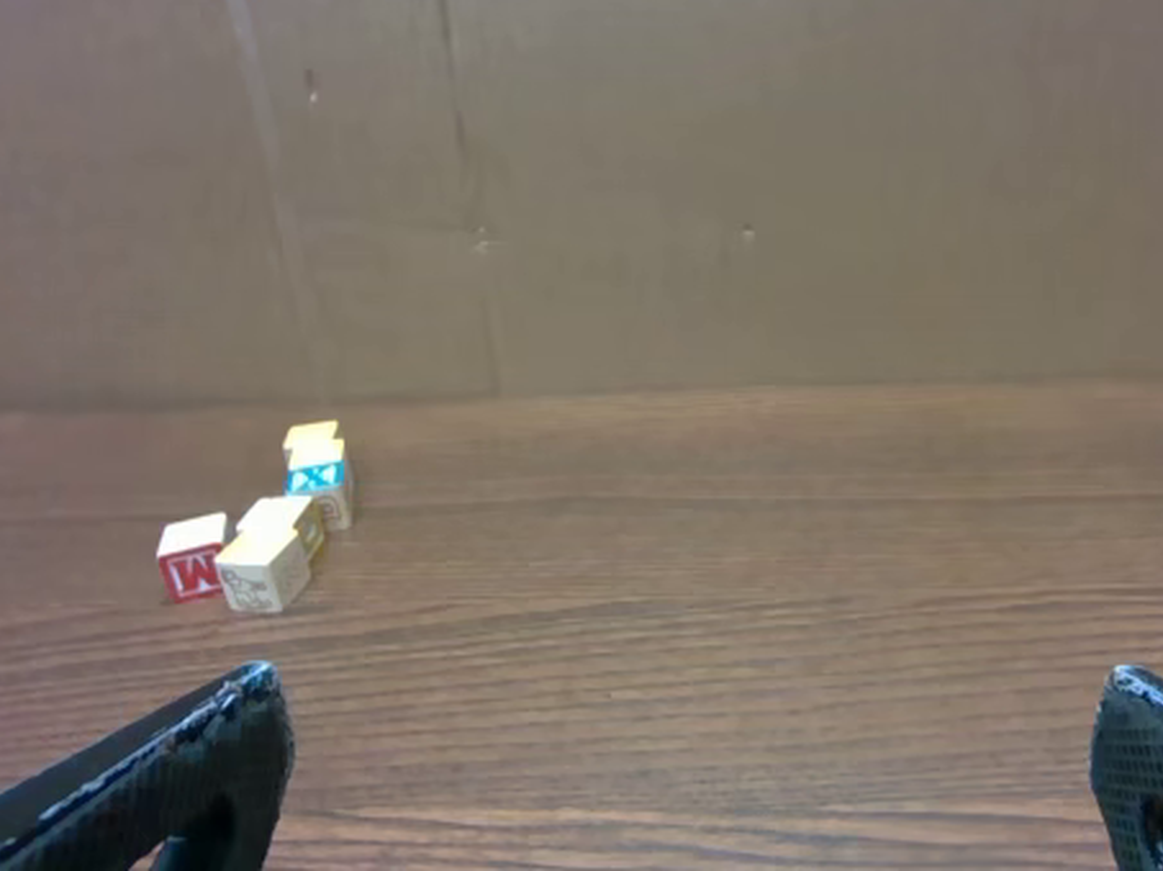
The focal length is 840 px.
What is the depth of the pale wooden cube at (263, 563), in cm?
41.5
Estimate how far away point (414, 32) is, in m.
0.541
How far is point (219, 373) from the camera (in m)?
0.655
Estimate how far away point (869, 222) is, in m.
0.580
